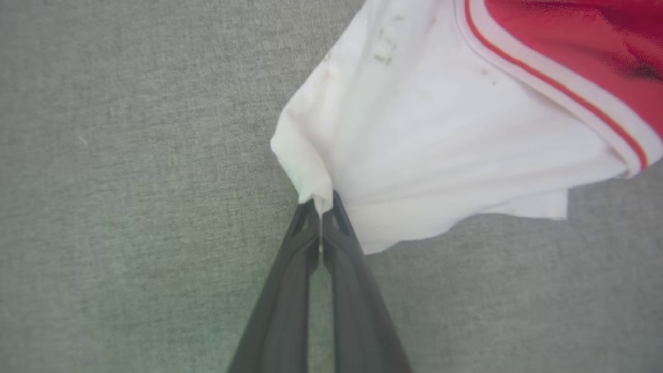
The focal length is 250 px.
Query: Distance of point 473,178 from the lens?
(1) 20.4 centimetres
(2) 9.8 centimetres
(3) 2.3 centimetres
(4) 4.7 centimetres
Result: 2
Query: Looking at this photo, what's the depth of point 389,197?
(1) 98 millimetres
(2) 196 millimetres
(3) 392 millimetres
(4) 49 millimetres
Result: 1
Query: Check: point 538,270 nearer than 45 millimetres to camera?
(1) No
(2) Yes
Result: 1
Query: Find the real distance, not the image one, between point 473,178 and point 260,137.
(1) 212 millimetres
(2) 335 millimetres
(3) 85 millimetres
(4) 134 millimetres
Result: 3
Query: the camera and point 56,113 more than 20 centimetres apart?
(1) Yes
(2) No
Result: 2
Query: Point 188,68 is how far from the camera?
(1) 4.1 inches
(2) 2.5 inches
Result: 1
